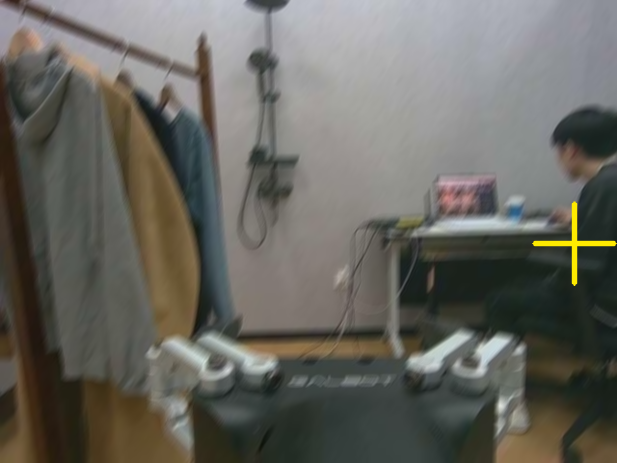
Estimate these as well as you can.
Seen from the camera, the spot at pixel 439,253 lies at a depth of 1.82 m.
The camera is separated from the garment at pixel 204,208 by 1.02 m.
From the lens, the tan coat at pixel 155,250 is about 0.82 m away.
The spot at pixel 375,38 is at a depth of 2.13 m.
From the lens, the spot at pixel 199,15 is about 2.10 m away.
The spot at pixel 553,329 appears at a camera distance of 1.41 m.
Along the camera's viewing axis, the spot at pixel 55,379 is 0.91 m out.
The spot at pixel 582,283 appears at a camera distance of 1.27 m.
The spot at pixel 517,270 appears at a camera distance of 2.11 m.
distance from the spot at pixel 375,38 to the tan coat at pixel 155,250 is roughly 1.88 m
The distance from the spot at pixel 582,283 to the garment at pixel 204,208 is 1.24 m.
